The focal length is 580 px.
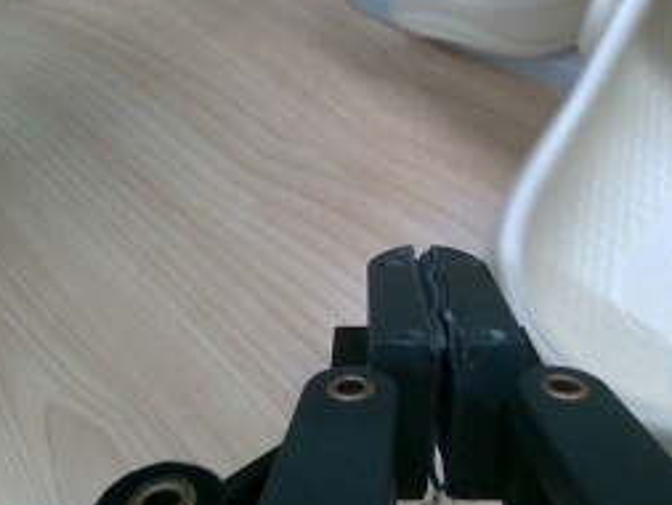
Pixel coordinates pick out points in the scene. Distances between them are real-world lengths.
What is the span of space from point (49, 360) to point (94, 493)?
0.176 feet

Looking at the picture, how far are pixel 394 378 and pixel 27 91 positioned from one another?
284 millimetres

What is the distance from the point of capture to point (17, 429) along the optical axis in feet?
0.66

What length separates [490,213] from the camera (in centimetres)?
19.1

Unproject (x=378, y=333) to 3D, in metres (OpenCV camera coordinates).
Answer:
(0.006, 0.011, 0.079)

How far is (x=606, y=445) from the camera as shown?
59 millimetres

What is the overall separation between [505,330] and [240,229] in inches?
6.04

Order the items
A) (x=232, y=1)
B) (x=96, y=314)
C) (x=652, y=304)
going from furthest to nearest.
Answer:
(x=232, y=1)
(x=96, y=314)
(x=652, y=304)

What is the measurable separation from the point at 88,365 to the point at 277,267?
74 mm

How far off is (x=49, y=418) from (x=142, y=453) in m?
0.04

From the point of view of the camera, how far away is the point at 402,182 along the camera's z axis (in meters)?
0.21

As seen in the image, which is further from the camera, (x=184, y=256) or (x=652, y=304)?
(x=184, y=256)

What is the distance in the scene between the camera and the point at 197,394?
0.19m

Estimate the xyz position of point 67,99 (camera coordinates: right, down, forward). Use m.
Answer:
(-0.126, -0.072, 0.282)

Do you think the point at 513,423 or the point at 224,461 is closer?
the point at 513,423

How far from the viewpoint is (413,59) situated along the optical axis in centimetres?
23.5

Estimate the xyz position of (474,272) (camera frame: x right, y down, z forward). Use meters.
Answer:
(0.023, 0.003, 0.094)

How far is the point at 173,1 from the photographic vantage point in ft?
0.98

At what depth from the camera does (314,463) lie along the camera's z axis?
2.31 inches

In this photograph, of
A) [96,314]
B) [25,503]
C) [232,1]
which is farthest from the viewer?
[232,1]

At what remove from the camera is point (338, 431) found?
0.208 ft

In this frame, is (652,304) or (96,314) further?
(96,314)

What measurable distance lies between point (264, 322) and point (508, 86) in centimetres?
12.6
